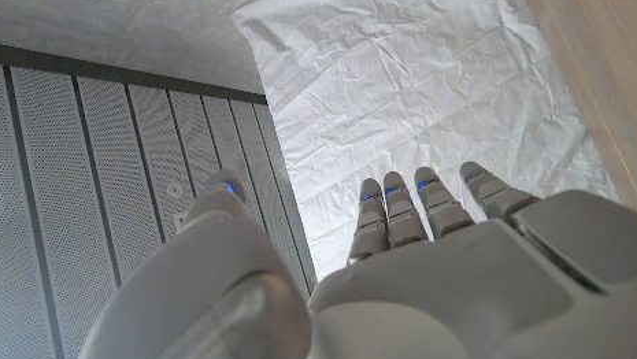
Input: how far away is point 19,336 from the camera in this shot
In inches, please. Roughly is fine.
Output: I'd say 41 inches.
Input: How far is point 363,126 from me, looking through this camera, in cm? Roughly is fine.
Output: 92 centimetres from the camera.
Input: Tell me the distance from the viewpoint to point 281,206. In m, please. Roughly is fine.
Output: I'd say 2.08 metres.
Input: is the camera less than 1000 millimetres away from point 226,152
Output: No.
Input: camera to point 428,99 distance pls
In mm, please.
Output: Maybe 803 millimetres.
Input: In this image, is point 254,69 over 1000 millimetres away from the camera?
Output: Yes.
